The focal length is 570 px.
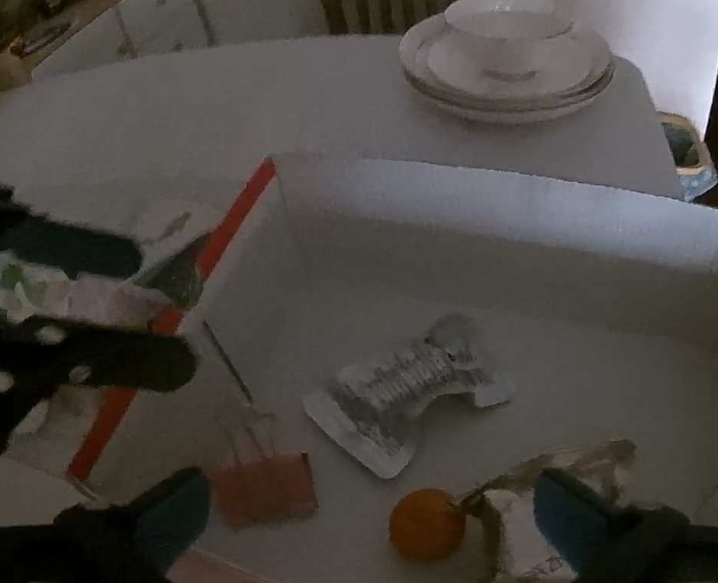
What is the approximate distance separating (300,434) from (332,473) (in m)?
0.032

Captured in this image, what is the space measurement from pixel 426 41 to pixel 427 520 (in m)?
0.476

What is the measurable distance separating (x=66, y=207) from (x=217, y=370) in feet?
1.211

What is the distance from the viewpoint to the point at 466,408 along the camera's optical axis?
1.039ft

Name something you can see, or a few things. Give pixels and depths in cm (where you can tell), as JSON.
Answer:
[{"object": "crumpled silver foil packet", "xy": [413, 383], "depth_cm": 31.9}, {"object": "pale worktop", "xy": [234, 105]}, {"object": "small round orange fruit", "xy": [425, 524], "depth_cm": 26.0}, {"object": "brown-and-white torn paper wrapper", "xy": [523, 540]}]

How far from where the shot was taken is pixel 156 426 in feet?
0.819

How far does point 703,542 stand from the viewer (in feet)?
0.227

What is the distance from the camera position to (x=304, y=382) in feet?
1.125

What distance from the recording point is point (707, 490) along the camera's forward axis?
25.2 centimetres

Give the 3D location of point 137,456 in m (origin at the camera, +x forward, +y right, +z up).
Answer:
(0.237, -0.102, -0.073)

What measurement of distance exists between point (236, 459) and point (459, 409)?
0.133 meters

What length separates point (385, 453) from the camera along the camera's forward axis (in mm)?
302

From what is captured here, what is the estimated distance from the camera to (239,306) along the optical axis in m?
0.317

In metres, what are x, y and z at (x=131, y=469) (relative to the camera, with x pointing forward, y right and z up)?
(0.232, -0.104, -0.078)

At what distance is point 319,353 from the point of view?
355 millimetres
